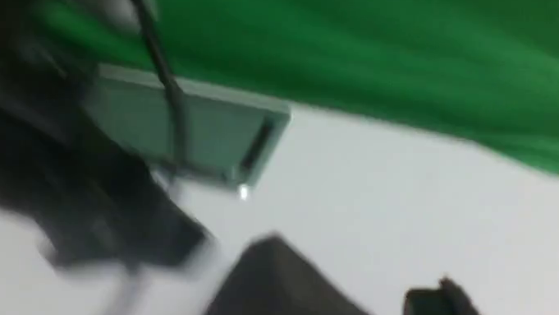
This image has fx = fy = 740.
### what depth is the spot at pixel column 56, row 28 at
The depth is 73.6 cm.

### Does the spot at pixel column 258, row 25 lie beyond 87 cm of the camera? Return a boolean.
False

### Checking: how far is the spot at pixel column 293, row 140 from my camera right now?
Estimated at 66.4 cm.

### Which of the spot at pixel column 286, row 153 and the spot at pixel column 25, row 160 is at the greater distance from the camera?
the spot at pixel column 286, row 153

